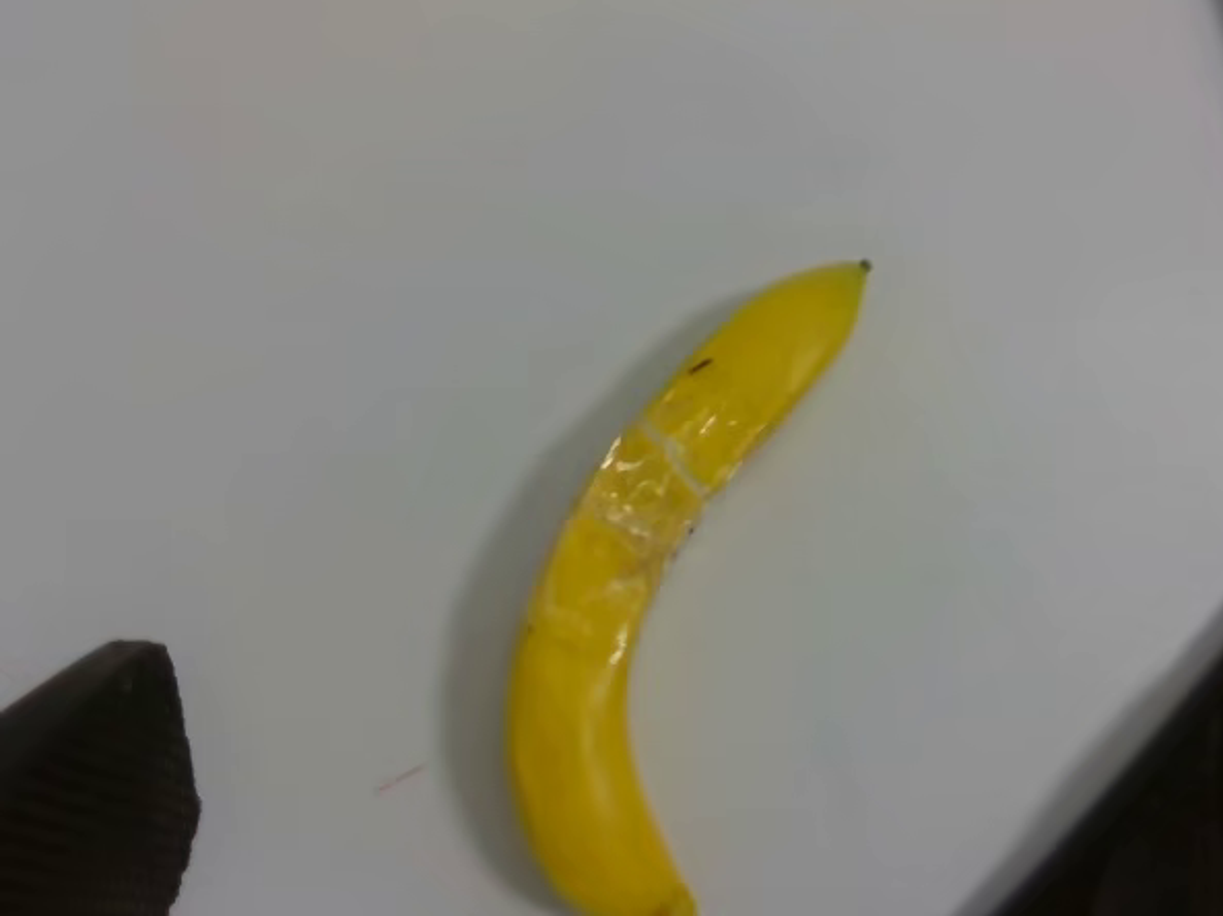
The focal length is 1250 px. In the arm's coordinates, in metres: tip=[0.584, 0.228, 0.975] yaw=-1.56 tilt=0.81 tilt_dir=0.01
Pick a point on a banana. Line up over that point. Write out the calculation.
Banana: pixel (592, 834)
Going straight down, the gripper lands at: (692, 861)
Offset right in the image ≈ -0.023 m
Offset up in the image ≈ 0.005 m
Image right, in the arm's axes = (cos(yaw), sin(yaw)) = (cos(-1.56), sin(-1.56)) = (0.011, -1.000)
Image up, in the arm's axes = (-sin(yaw), cos(yaw)) = (1.000, 0.011)
Move = offset right · image right + offset up · image up = -0.023 · (0.011, -1.000) + 0.005 · (1.000, 0.011) = (0.005, 0.023) m
New position = tip + move = (0.584, 0.228) + (0.005, 0.023) = (0.589, 0.251) m
Length of the move = √(0.005² + 0.023²) = 0.024 m
Lined up to begin with (within 0.02 m)? 0.024 ≥ 0.02, so no
